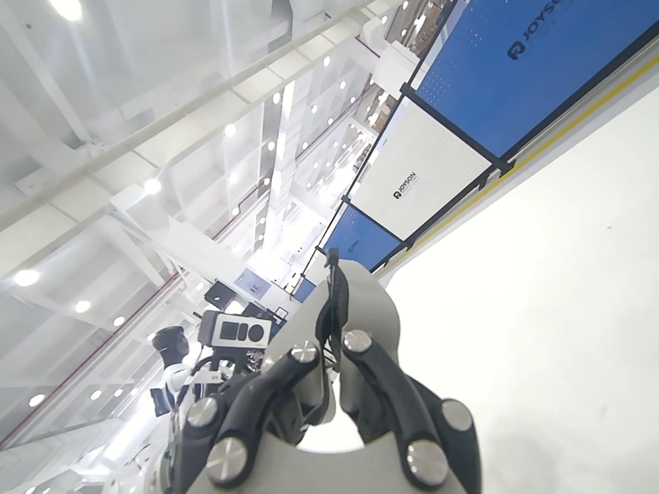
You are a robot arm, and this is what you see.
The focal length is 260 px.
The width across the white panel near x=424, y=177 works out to 0.93 metres.
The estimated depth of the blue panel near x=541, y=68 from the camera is 1.69 metres.
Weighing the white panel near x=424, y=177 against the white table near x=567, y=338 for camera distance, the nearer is the white table.
